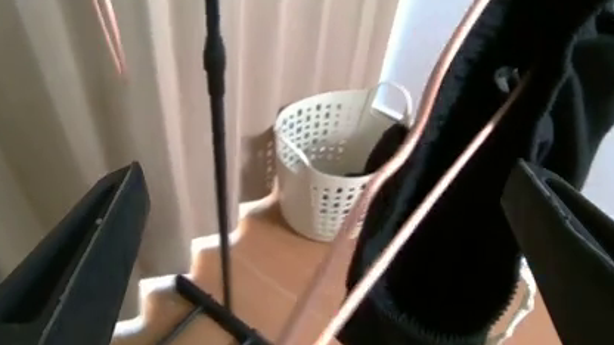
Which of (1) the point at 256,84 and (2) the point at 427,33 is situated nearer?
(1) the point at 256,84

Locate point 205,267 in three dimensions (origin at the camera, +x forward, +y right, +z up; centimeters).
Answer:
(139.7, -30.0, -28.2)

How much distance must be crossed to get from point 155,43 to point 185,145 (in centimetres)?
37.4

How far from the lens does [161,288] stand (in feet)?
4.325

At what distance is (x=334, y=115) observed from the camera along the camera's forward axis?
1590 millimetres

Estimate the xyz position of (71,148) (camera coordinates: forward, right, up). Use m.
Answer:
(0.805, -0.401, 0.041)

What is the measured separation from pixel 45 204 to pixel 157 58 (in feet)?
1.132

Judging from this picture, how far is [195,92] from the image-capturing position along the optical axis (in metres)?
1.073

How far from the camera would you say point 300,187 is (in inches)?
53.01

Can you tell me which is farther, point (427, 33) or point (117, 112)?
point (427, 33)

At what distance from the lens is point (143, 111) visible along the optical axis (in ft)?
3.022

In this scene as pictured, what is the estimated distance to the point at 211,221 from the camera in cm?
139.9

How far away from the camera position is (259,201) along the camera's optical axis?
155.5 cm

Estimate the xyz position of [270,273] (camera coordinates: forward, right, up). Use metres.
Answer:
(1.404, -0.109, -0.299)

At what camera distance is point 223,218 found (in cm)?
95.2

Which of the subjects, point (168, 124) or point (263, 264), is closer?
point (168, 124)

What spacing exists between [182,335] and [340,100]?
85.5 cm

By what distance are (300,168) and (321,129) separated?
0.350 m

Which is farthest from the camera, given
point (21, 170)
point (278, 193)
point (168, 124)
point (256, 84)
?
point (278, 193)

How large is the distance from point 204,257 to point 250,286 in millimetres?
173

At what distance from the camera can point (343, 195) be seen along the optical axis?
1.321 meters

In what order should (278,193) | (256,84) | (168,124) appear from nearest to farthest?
(168,124), (256,84), (278,193)

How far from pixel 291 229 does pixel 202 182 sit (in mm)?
376
